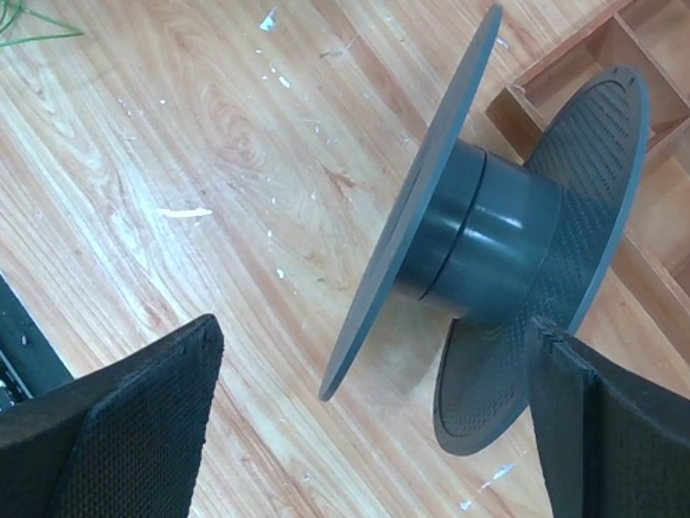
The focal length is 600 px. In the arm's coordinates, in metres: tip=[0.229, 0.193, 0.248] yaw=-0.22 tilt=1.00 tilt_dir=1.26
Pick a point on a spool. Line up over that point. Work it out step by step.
Spool: pixel (495, 248)
Where the gripper would land: (339, 330)
Error right in the picture: about 0.064 m
Error up in the picture: about 0.036 m
Picture right, in the arm's axes = (cos(yaw), sin(yaw)) = (cos(-0.22), sin(-0.22)) = (0.976, -0.218)
Picture up, in the arm's axes = (-sin(yaw), cos(yaw)) = (0.218, 0.976)
Move = error right * picture right + error up * picture up = 0.064 * (0.976, -0.218) + 0.036 * (0.218, 0.976) = (0.070, 0.021) m
New position = tip + move = (0.229, 0.193) + (0.070, 0.021) = (0.299, 0.214) m
Distance to move = sqrt(0.070^2 + 0.021^2) = 0.073 m
Lined up before moving (within 0.02 m)? 0.073 >= 0.02, so no
